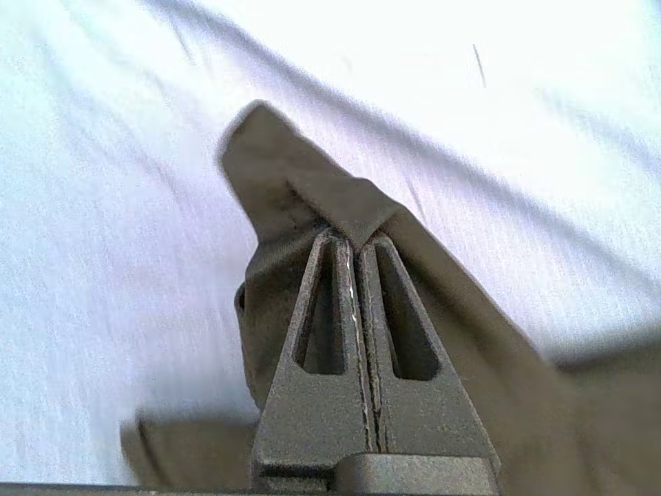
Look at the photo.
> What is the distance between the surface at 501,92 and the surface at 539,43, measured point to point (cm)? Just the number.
6.4
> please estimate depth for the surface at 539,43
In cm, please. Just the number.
34.2
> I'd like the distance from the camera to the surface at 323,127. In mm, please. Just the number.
289
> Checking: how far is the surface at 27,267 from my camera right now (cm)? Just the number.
23.2
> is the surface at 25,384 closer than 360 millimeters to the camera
yep
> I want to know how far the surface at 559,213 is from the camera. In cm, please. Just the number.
29.1
